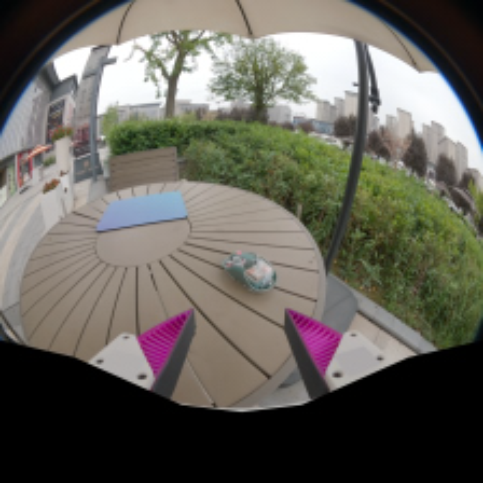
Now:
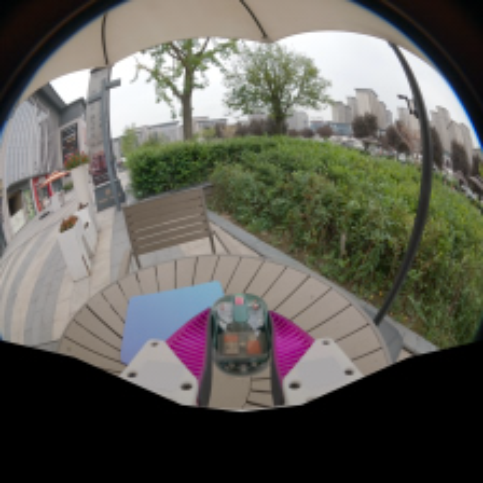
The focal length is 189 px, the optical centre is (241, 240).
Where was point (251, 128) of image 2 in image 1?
[231, 115]
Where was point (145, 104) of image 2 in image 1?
[133, 83]
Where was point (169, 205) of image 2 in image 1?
[147, 159]
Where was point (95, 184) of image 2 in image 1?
[76, 156]
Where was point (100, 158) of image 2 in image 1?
[83, 131]
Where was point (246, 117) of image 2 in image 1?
[228, 104]
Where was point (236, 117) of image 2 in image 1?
[217, 102]
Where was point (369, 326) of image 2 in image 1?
[293, 219]
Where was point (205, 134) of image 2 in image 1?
[186, 118]
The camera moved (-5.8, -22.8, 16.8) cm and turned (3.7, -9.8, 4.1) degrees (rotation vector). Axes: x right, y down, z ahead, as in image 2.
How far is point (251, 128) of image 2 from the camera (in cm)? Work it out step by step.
Match in image 1: (231, 115)
Lens distortion: too large to triangulate
Depth ≈ 540.1 cm
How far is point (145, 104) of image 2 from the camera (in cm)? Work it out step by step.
Match in image 1: (133, 83)
Lens distortion: too large to triangulate
Depth ≈ 374.7 cm
